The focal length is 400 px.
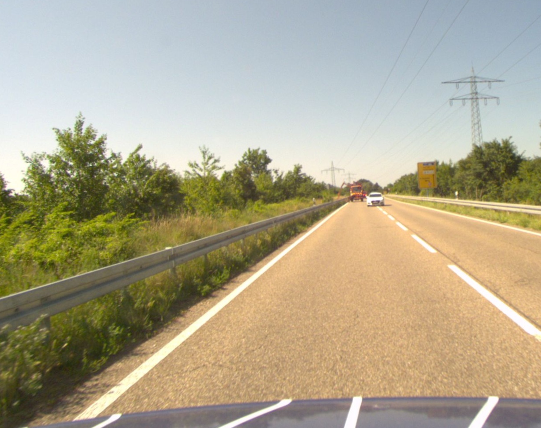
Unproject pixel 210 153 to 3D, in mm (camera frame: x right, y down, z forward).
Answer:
(-3588, -4037, 27898)

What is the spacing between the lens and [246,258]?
9.69 meters

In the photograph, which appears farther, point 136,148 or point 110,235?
point 136,148

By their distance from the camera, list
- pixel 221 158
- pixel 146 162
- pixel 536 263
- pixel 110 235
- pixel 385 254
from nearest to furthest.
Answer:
pixel 536 263 < pixel 385 254 < pixel 110 235 < pixel 146 162 < pixel 221 158

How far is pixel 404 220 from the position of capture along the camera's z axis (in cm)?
2077

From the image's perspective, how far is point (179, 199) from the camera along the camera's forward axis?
78.7ft

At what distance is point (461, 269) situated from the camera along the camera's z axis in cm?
783

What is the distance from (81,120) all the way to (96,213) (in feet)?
11.5

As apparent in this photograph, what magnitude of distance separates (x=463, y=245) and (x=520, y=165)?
33.9 metres

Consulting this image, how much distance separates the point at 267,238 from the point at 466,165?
139 ft

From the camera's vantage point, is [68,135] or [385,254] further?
[68,135]

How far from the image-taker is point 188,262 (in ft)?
24.7

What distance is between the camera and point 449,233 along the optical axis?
13.9 m

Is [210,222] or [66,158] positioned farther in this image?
[210,222]

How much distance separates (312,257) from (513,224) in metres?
9.33

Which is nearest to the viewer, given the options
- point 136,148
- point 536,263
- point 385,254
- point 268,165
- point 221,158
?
point 536,263

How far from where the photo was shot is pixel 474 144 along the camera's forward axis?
37.5m

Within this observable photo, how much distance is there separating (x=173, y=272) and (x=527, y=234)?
11.4m

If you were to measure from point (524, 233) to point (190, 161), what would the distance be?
21.2 m

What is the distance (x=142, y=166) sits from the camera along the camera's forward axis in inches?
772

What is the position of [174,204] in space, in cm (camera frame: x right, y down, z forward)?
(-438, -47, 2123)

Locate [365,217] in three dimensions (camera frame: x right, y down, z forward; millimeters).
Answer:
(5975, 247, 24212)

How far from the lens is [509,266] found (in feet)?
25.1
